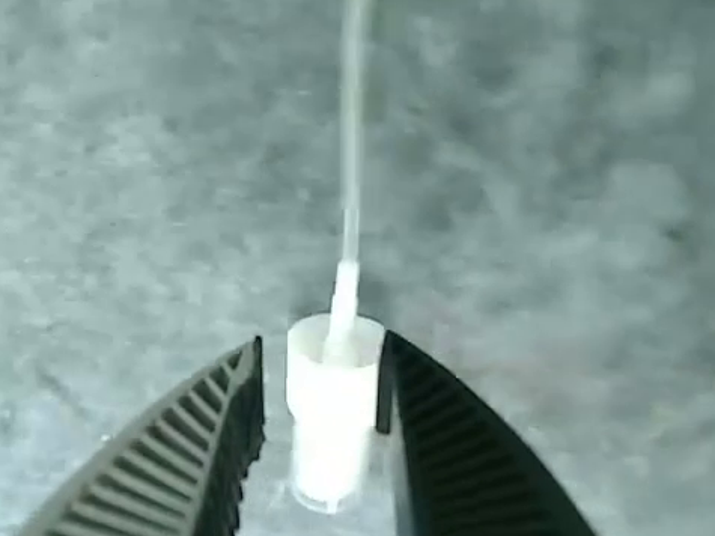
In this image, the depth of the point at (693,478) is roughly 16.1 cm.
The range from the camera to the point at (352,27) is 13.3 cm.
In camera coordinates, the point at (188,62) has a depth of 13.6 cm.
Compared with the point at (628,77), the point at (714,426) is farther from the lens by 2.3 cm.
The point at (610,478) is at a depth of 16.1 cm.
